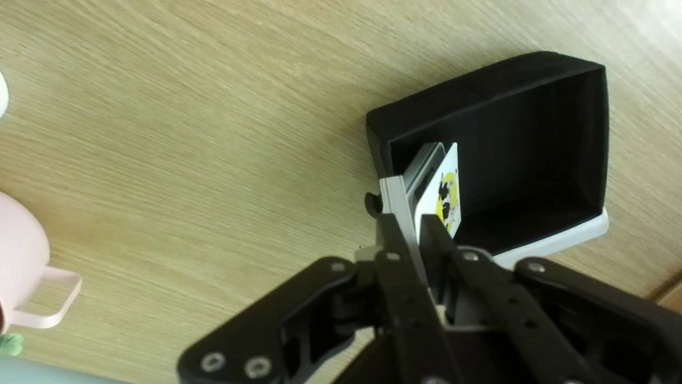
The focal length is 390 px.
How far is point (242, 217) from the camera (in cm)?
36.5
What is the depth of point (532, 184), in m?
0.383
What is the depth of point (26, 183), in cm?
32.2
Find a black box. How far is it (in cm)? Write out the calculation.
Position in the image: (533, 154)
Endpoints: (473, 71), (534, 242)
Size in pixels = sqrt((534 - 473)^2 + (242 - 71)^2) = 182 px
Actual size ≈ 15.6 cm
Depth = focal length * actual size / size in pixels = 390 * 15.6 / 182 = 33.4 cm
